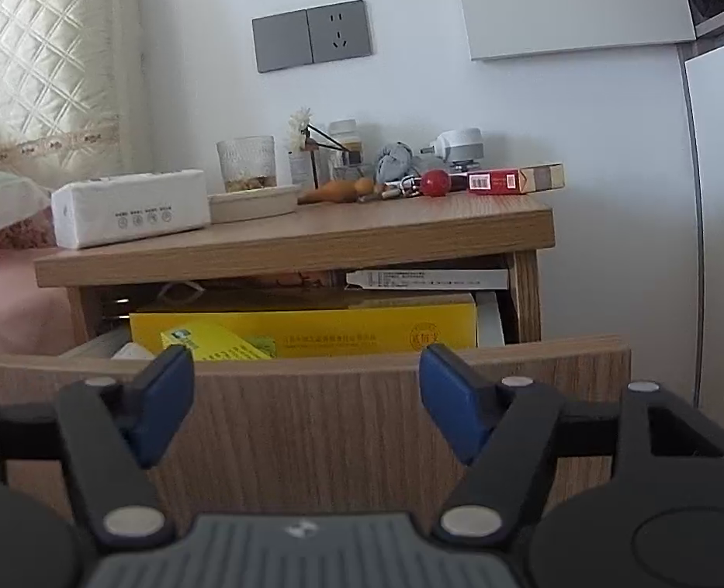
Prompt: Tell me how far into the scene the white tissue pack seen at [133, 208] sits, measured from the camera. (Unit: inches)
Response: Estimated at 18.8 in.

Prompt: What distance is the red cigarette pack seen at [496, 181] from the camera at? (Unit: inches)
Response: Looks like 19.6 in.

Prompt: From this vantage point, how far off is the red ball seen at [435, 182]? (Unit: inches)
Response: The camera is 22.9 in from the red ball seen at [435, 182].

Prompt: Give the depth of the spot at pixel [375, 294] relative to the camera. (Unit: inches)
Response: About 17.9 in from the camera.

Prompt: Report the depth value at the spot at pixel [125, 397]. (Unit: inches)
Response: It's 3.7 in away.

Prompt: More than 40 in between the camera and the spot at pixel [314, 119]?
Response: No.

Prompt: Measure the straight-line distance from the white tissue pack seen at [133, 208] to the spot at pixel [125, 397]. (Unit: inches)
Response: Best guess: 16.8 in.

